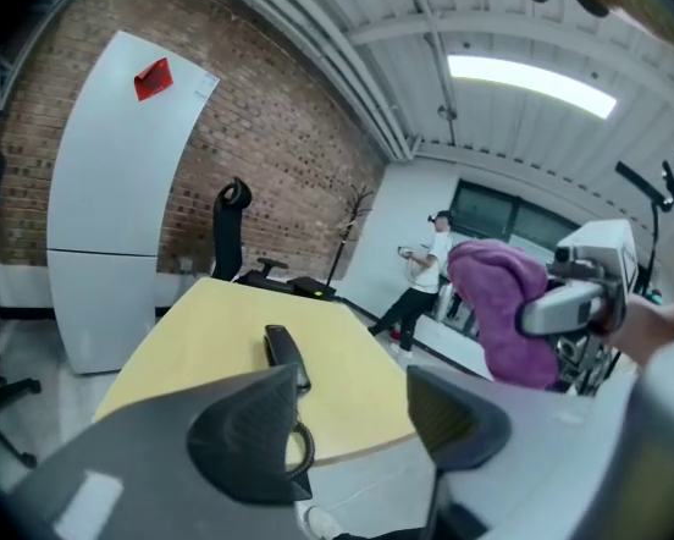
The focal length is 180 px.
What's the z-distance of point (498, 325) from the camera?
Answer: 110 millimeters
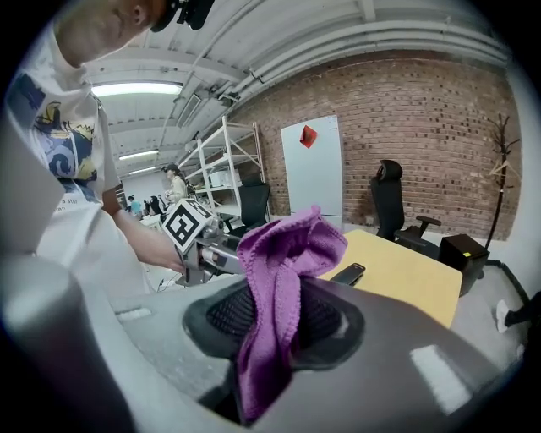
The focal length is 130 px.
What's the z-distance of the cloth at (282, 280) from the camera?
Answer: 95 millimeters
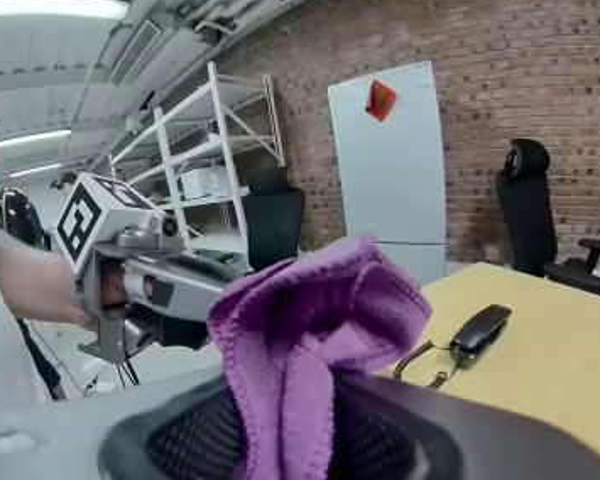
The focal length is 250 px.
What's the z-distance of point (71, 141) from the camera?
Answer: 3510 millimeters
